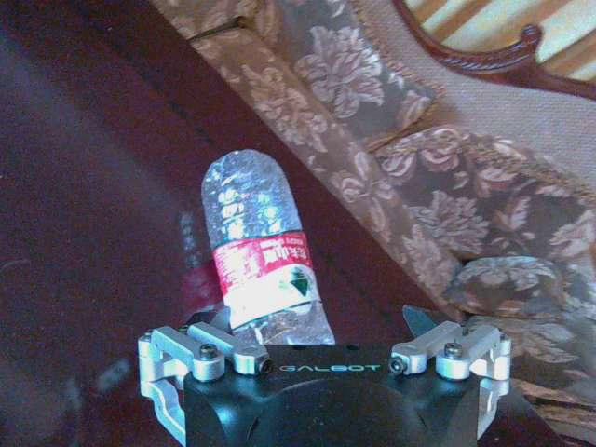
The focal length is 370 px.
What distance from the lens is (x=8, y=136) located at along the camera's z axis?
0.712ft

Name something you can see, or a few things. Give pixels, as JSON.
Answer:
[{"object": "crinkled clear plastic bottle", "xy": [260, 250]}]

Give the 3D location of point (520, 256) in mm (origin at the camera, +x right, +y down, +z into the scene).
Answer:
(777, 99, 1281)

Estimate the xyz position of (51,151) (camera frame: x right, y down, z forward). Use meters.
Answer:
(-0.156, -0.049, 0.229)

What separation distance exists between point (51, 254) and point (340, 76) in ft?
3.688

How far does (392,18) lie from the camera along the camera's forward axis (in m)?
1.245

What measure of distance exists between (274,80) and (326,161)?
11.64 inches

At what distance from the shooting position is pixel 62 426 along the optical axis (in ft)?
0.593

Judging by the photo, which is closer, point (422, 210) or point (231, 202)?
point (231, 202)

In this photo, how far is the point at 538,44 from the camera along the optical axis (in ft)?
3.935

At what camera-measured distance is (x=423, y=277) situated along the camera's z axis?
4.019ft

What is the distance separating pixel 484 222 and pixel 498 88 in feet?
1.581

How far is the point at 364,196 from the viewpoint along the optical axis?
3.920ft

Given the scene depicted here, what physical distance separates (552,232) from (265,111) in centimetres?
103.7

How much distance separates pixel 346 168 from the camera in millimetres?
1190

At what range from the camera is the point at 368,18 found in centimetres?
117.3

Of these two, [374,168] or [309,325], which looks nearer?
[309,325]
